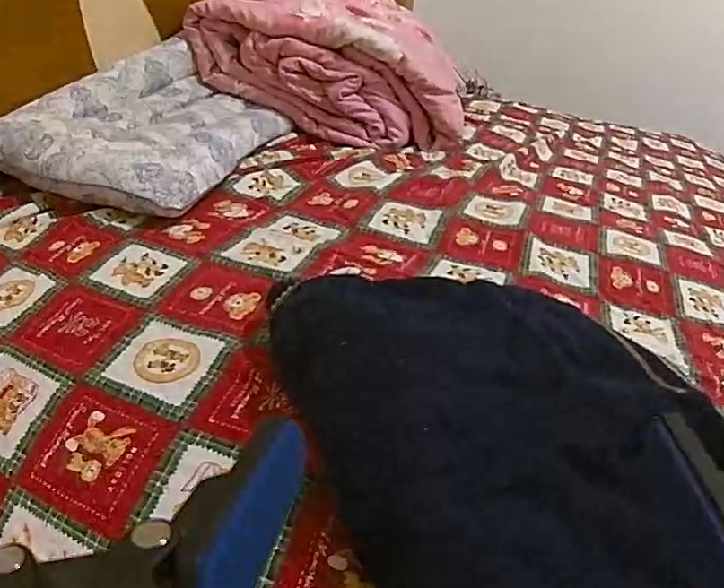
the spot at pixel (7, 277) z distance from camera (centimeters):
44.7
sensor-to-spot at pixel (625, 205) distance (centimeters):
81.4
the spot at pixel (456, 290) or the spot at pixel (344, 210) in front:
spot at pixel (456, 290)
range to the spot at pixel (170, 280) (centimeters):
47.3
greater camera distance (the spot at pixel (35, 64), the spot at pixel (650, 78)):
spot at pixel (650, 78)
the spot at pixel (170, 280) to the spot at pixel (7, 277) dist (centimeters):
17.2
